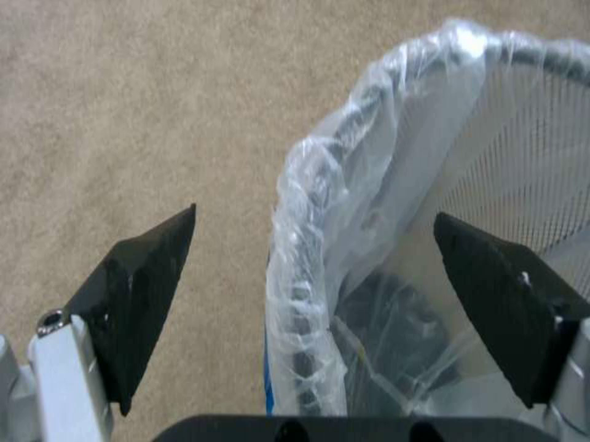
How far is the point at <149, 30> from me, looking through this camera?
A: 913mm
B: 490mm
B
What depth would a depth sensor at the camera report for the point at <204, 134>?
A: 435mm
B: 749mm
A
What's the distance between the point at <230, 188> and the point at <112, 221>?
A: 289mm
B: 159mm
B
How far back from the lens is the point at <113, 38>?
A: 479mm
B: 299mm
A
